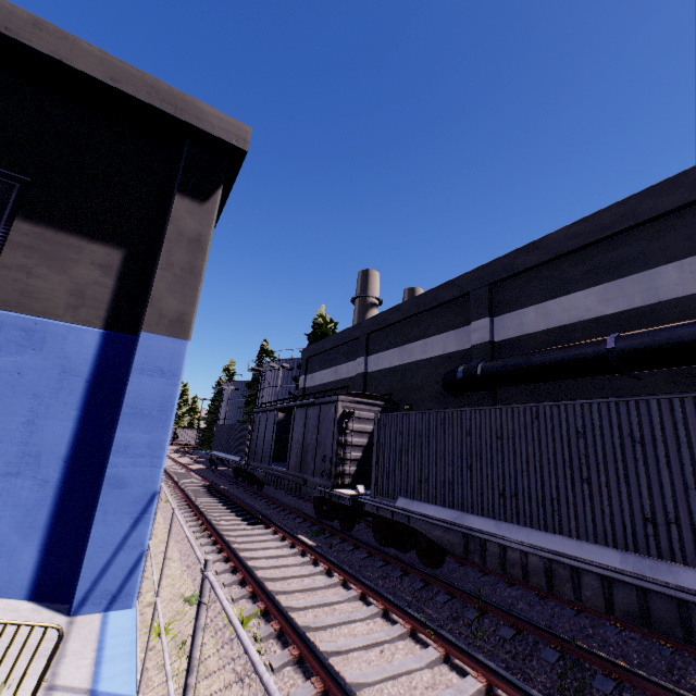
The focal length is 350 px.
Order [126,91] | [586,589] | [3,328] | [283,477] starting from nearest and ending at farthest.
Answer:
[586,589] < [3,328] < [126,91] < [283,477]

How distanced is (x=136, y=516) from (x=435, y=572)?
731 centimetres

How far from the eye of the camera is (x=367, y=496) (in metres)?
11.3

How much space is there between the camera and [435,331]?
55.8ft

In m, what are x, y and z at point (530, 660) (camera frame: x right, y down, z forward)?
(2.93, 5.03, 5.60)

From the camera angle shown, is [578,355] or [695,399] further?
[578,355]

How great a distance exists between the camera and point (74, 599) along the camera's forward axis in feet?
19.3

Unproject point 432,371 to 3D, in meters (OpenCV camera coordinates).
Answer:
(4.03, 1.12, 16.64)

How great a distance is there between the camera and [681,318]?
916 cm

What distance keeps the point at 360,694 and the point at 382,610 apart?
222cm

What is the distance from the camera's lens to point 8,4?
6.64 metres

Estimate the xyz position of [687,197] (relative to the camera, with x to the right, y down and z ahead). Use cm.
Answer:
(914, -405, 936)

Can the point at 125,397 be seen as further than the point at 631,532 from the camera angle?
Yes

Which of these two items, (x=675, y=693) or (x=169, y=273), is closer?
(x=675, y=693)

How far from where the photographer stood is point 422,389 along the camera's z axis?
1695cm

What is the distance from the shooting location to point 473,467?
813 cm

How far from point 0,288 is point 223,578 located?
7.41 metres

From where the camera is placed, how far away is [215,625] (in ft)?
19.5

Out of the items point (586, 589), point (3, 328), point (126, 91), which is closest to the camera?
point (586, 589)

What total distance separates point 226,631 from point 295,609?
1268 millimetres

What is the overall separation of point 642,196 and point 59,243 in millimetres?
15155

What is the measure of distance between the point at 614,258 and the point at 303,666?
42.5ft

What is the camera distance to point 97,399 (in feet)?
22.9
